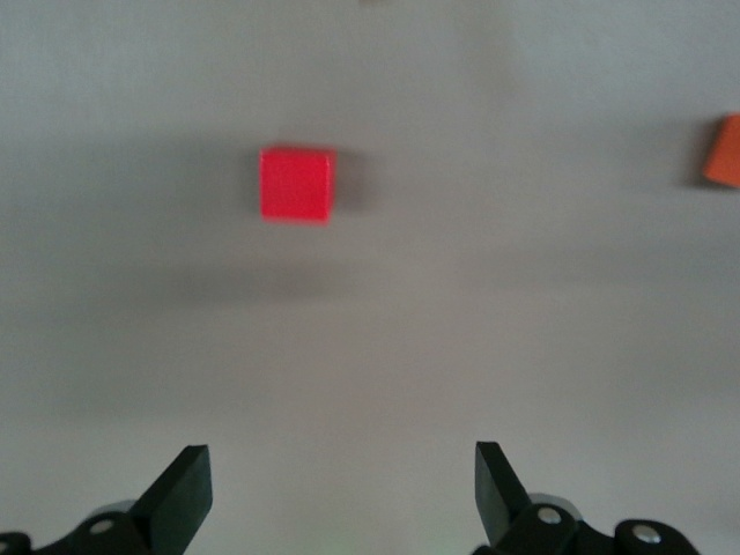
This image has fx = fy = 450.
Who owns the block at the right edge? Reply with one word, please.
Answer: Unknown
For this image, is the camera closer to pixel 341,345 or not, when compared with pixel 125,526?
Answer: No.
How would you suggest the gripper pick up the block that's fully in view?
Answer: Center the open fingers over it, lower them on either side, and close gently on two opposite faces.
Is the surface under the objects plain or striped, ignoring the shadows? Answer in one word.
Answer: Plain
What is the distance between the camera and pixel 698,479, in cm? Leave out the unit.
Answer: 49.8
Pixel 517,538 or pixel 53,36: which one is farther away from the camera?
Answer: pixel 53,36
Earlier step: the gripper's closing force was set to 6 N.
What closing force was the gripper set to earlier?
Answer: The gripper's closing force was set to 6 N.
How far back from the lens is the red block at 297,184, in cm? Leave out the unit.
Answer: 31.7
